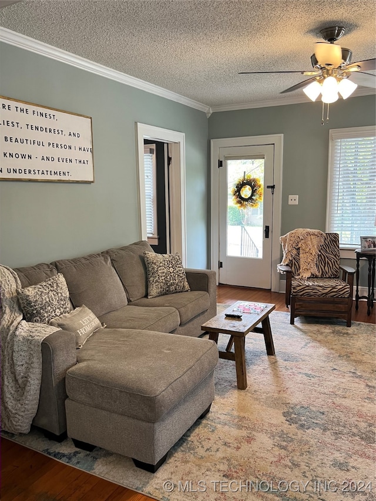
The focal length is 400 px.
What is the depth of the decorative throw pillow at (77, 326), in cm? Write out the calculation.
Edges: (55, 317), (82, 346)
Actual size ≈ 25.6 cm
Size in the image = √((82 − 55)² + (346 − 317)²) = 40 px
Distance = focal length × actual size ÷ size in the image = 400 × 25.6 ÷ 40 = 256.0 cm
